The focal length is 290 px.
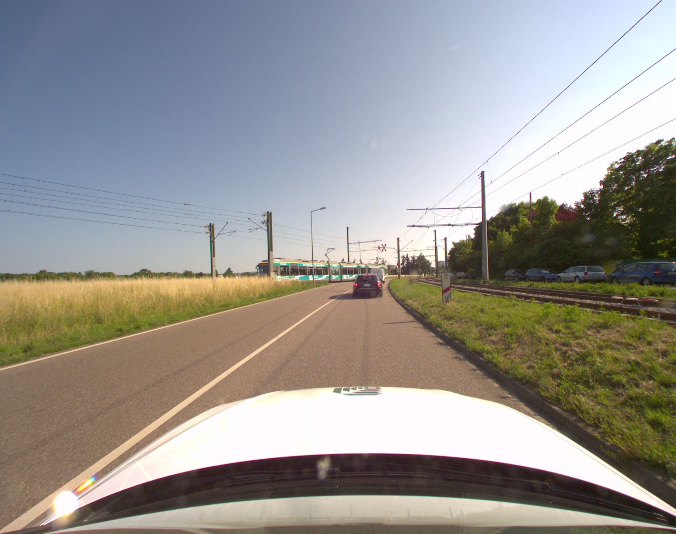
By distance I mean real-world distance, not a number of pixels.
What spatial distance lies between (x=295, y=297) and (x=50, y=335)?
39.5ft

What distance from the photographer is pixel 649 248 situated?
28.2 m

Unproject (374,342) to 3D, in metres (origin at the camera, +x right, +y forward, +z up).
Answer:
(0.82, 6.36, -1.65)

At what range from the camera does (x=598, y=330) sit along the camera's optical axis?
13.8ft

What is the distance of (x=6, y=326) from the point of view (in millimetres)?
7016

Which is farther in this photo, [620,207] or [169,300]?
[620,207]

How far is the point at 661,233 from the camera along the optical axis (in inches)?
1010

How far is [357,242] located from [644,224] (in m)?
40.0

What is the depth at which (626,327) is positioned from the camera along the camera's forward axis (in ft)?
13.3

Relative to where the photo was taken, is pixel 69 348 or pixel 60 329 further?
pixel 60 329

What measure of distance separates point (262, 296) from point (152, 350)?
1196 cm

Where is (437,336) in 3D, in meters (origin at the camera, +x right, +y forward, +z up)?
(2.29, 6.56, -1.59)

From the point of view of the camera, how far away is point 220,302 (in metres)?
15.7

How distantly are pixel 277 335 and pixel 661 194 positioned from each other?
122 ft

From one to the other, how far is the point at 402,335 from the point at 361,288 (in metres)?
10.4

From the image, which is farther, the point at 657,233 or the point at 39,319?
the point at 657,233

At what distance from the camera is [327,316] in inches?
407

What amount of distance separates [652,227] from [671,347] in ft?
125

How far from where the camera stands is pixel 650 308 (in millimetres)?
7307

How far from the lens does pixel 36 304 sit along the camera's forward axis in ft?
31.1

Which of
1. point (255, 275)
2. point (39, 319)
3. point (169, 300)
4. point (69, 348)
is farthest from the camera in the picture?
point (255, 275)

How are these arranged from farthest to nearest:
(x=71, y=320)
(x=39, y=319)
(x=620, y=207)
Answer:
1. (x=620, y=207)
2. (x=71, y=320)
3. (x=39, y=319)

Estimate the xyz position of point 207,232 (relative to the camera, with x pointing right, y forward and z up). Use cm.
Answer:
(-1424, 3300, 363)
